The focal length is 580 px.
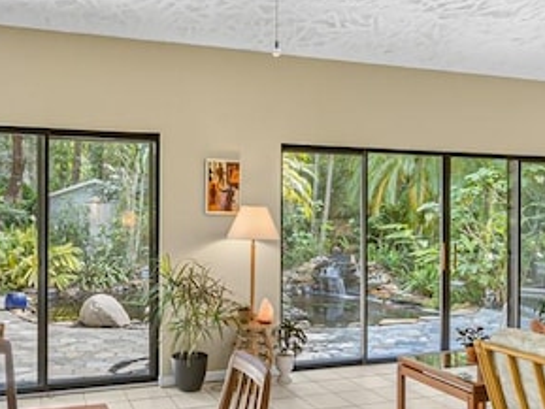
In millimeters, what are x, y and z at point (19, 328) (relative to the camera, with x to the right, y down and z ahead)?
(-2067, 1018, 4536)

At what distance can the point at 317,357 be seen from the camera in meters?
5.66

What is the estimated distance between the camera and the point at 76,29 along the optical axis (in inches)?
183

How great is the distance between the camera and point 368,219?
19.1 ft

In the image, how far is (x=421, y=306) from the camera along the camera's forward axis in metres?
6.10

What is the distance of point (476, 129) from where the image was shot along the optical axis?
631cm

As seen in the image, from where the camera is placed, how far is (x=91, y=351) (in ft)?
15.8

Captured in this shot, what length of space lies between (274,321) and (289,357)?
34 centimetres

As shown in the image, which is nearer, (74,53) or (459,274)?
(74,53)

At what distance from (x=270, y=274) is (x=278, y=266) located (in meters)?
0.10

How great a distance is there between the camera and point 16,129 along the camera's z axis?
4.53 metres

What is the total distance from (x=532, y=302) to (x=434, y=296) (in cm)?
133

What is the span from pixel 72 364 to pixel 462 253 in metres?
4.07

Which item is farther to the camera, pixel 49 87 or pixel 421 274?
pixel 421 274

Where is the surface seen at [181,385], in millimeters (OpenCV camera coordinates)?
(-763, 1516, 4727)

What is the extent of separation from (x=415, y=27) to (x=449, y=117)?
1.21m

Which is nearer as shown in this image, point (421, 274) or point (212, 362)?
point (212, 362)

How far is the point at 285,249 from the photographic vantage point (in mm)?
5512

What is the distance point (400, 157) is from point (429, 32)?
1.20 meters

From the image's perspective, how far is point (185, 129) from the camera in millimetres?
5063

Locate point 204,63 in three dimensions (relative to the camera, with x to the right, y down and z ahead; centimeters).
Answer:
(-61, -122, 516)
